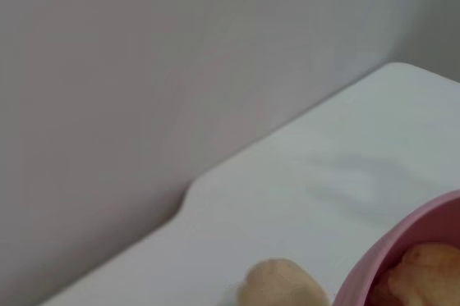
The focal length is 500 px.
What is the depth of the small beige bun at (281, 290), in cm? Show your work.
Physical size ~ 5.1 cm
Opposite edges: (236, 290), (323, 290)
Size in pixels = 323 - 236 = 87 px
Depth = focal length * physical size / size in pixels = 500 * 5.1 / 87 = 29.3 cm
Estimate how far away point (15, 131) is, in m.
0.286
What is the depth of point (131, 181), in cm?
38.3
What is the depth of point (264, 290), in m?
0.290
